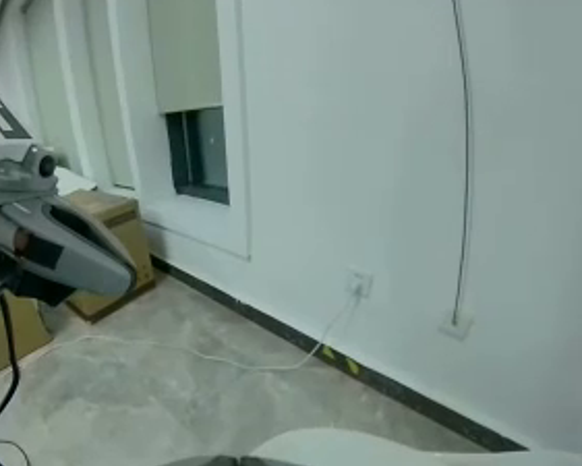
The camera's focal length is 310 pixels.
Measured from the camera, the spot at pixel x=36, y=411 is eighty-seven centimetres away.
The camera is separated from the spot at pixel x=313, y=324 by one hundred twenty-eight centimetres.
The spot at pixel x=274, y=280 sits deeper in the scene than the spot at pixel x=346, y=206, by thirty centimetres.
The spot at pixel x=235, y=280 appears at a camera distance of one hundred fifty-two centimetres.
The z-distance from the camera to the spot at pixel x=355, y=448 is forty-eight centimetres.
